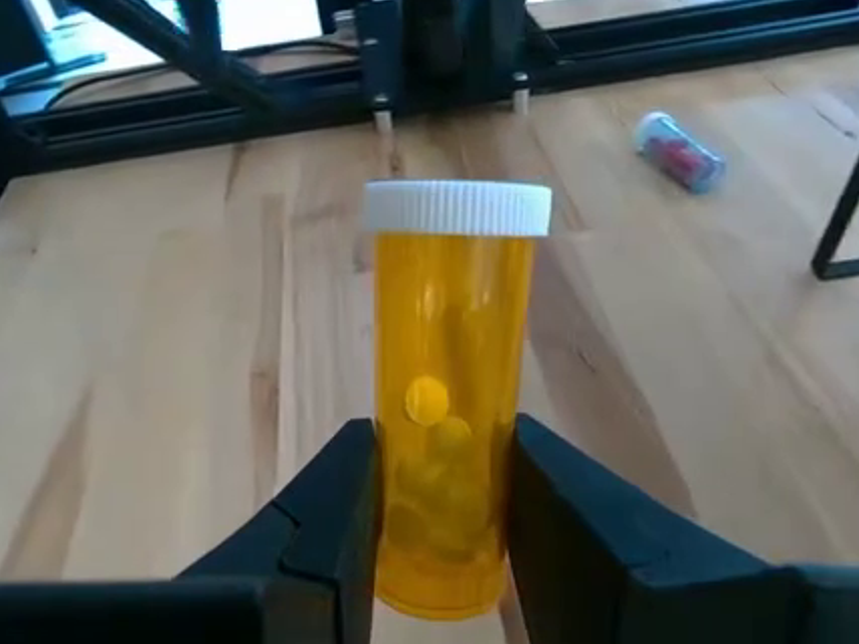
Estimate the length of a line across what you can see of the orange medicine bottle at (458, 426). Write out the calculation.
True span: about 6.3 cm
Endpoints: (458, 180), (458, 618)
Span in pixels = 618 - 180 = 438 px
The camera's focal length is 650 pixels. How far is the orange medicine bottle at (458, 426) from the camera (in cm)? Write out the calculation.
Distance from the camera = focal length * true span / span in pixels = 650 * 6.3 / 438 = 9.3 cm
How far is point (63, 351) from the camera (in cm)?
37.6
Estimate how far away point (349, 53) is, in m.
0.596
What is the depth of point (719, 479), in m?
0.273
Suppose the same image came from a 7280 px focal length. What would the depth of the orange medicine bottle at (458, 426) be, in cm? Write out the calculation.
Distance from the camera = focal length * true span / span in pixels = 7280 * 6.3 / 438 = 104.7 cm
